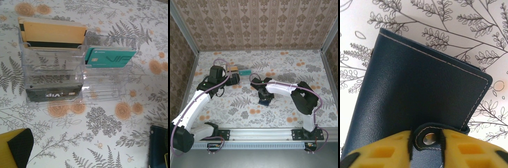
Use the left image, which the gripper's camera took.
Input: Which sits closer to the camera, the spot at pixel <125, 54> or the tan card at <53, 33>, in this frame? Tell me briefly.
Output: The tan card at <53, 33>, I think.
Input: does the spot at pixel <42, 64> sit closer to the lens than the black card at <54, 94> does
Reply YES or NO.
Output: NO
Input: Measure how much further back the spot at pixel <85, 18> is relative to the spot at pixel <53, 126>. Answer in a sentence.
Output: My estimate is 97 millimeters.
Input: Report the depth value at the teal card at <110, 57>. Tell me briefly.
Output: Around 251 millimeters.
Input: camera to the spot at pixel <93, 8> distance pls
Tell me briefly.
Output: 383 millimeters from the camera.
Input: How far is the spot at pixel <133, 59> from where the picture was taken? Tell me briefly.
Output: Around 365 millimeters.
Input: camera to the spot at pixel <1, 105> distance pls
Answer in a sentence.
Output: Its depth is about 258 millimeters.
